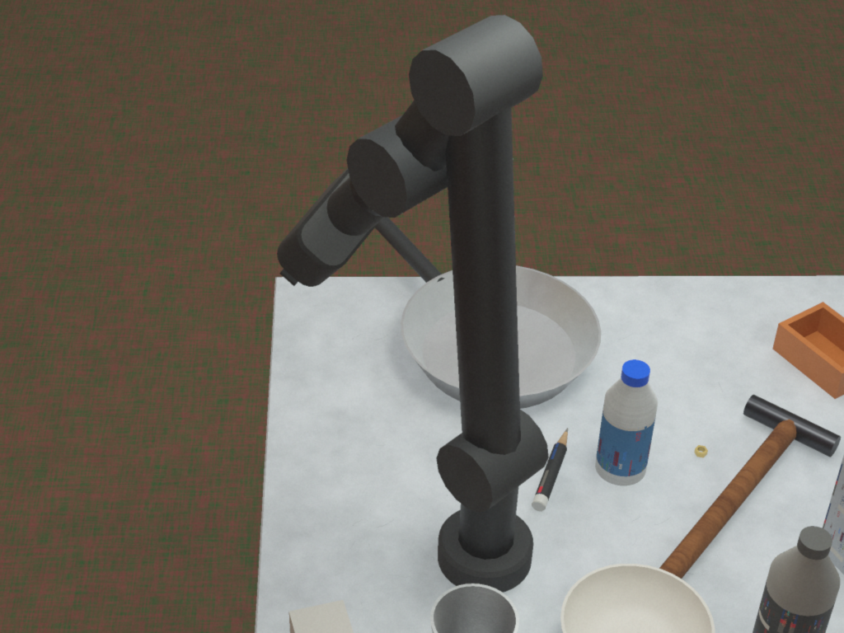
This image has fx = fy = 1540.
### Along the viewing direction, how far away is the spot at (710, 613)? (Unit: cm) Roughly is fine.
I'd say 153 cm.

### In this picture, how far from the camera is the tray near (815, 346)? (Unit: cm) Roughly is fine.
It's roughly 183 cm from the lens.

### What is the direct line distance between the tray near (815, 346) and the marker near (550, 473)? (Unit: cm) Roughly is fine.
I'd say 38 cm.

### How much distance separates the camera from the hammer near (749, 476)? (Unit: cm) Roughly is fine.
169 cm.

